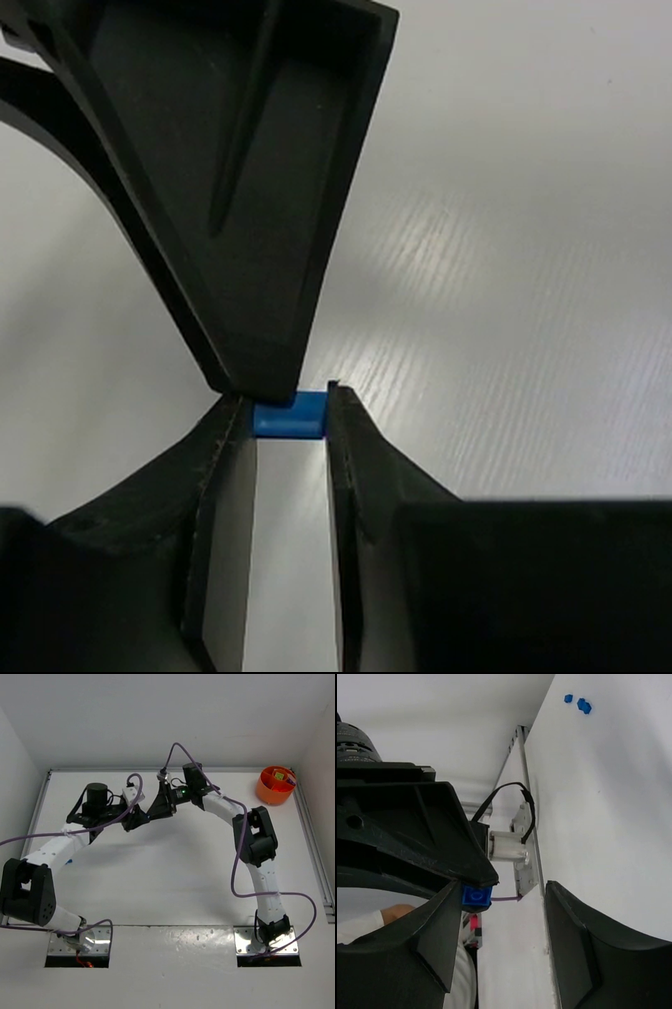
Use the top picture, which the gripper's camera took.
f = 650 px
**Question:** What distance separates the spot at (178, 514) from the blue lego seen at (291, 417)? Use centimetres. Answer in a sentence.
**Answer:** The estimated distance from the blue lego seen at (291, 417) to the spot at (178, 514) is 6.1 cm.

**Question:** Is the spot at (341, 379) set back farther from the camera than the blue lego seen at (291, 417)?
**Answer:** yes

**Question:** I'm trying to figure out if the spot at (446, 154) or the spot at (457, 545) is closer to the camera. Which? Answer in a sentence.
**Answer:** Looking at the spot at (446, 154) and the spot at (457, 545), what sits nearer the lens is the spot at (457, 545).

**Question:** Compute the depth of the spot at (178, 514) in camera coordinates. Use centimetres. Answer in a sentence.
**Answer:** The spot at (178, 514) is at a depth of 7.9 cm.

**Question:** I'd like to know which is nearer the camera: the spot at (112, 103) or the spot at (637, 442). Answer in a sentence.
**Answer:** Checking the spot at (112, 103) against the spot at (637, 442), the one with less depth is the spot at (112, 103).

**Question:** How far from the camera would you say the spot at (219, 131) is? Use centimetres. Answer in a sentence.
**Answer:** The camera is separated from the spot at (219, 131) by 13.1 cm.

